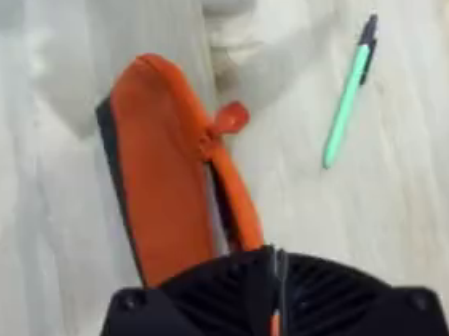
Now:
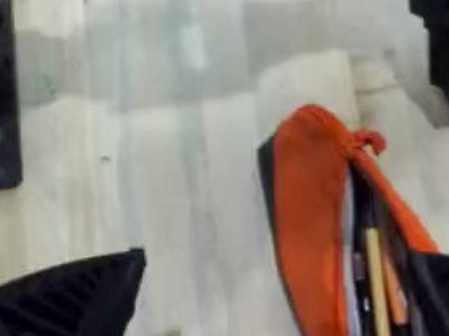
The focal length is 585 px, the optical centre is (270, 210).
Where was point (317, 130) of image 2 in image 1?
[155, 88]
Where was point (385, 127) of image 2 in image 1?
[245, 89]
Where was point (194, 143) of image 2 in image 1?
[21, 101]
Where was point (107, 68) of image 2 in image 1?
out of view
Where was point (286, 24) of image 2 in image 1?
out of view
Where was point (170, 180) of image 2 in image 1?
out of view
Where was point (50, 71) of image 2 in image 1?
out of view
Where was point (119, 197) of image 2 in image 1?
out of view
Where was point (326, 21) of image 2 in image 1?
out of view
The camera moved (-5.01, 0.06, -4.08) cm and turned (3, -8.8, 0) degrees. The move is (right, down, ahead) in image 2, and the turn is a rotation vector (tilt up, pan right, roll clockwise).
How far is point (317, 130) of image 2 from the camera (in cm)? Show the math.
In image 1: (155, 88)
Lens distortion: small
Corrected for the turn = (155, 88) rotated by (-3, 8.8, 0) degrees = (247, 122)
Disparity in x = 247 − 317 = -70 px
Pixels from centre = 247 − 270 = -23 px
Depth = (focal length × move right − pixels from centre × move ahead) ÷ disparity = (585 × (-5.01) − (-23) × (-4.08)) ÷ (-70) = (-2930.85 − 93.84) ÷ (-70) = -3024.69 ÷ (-70) = 43.2 cm
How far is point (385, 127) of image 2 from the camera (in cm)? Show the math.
In image 1: (245, 89)
Lens distortion: small
Corrected for the turn = (245, 89) rotated by (-3, 8.8, 0) degrees = (335, 120)
Disparity in x = 335 − 385 = -50 px
Pixels from centre = 335 − 270 = 65 px
Depth = (focal length × move right − pixels from centre × move ahead) ÷ disparity = (585 × (-5.01) − 65 × (-4.08)) ÷ (-50) = (-2930.85 − (-265.2)) ÷ (-50) = -2665.65 ÷ (-50) = 53.3 cm
